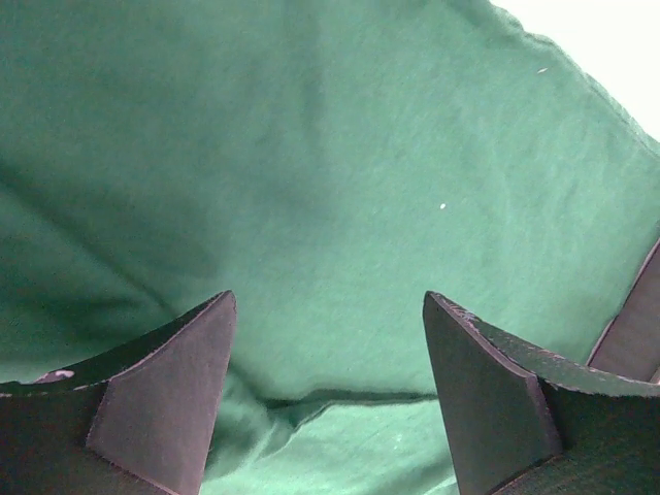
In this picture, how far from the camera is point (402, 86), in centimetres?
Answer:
I'd estimate 17.4 cm.
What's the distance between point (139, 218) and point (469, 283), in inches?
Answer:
Close to 7.7 in.
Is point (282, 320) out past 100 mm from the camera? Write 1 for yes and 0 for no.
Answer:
1
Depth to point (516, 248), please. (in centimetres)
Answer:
Around 26.6 cm.
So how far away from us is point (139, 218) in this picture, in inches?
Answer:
5.3 in or so.
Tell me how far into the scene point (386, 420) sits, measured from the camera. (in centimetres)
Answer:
Looks like 26.0 cm.
